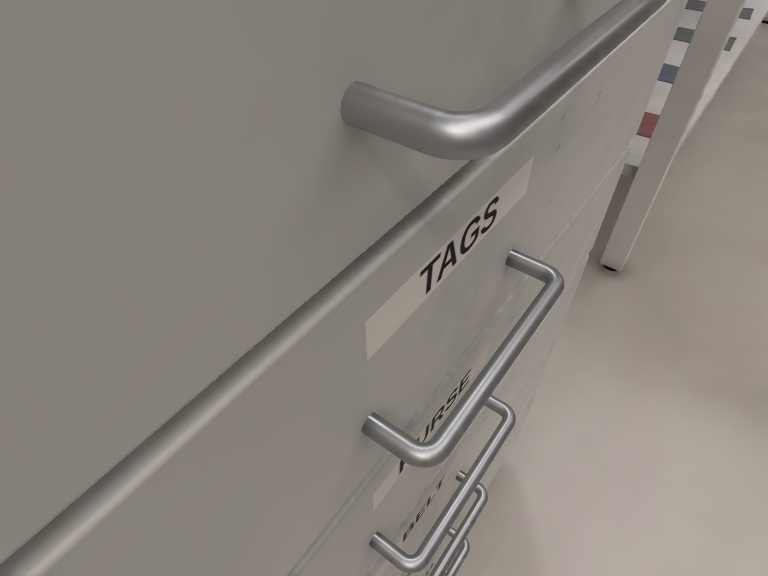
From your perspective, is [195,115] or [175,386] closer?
[195,115]

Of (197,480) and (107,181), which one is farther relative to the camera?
(197,480)

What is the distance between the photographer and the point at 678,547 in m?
0.79

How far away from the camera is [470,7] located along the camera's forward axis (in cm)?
12.7

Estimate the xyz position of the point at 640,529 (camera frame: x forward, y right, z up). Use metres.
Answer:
(0.806, 0.407, -0.383)

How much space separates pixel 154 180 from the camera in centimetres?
7.5

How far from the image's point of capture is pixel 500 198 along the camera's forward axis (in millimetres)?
210

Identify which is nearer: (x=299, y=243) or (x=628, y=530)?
(x=299, y=243)

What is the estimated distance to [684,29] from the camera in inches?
65.00

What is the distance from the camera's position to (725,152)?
5.240 feet

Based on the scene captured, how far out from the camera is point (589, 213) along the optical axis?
41.8 centimetres

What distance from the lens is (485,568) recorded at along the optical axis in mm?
767

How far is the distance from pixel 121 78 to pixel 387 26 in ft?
0.19

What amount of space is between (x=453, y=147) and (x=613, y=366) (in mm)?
1052

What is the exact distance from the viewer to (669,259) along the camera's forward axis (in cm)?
124.9

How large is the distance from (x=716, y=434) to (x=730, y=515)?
14.9 centimetres

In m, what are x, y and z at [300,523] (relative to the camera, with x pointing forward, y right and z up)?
(0.186, -0.031, -0.086)

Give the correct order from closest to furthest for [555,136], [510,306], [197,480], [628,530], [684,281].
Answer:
[197,480] < [555,136] < [510,306] < [628,530] < [684,281]

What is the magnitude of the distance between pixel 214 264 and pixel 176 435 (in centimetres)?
4.2

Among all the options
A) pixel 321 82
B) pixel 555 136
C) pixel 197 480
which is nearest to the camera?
pixel 321 82

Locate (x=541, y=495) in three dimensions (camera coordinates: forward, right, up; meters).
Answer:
(0.844, 0.261, -0.344)

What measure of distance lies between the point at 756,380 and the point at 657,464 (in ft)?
1.02

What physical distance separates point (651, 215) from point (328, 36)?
4.866 feet
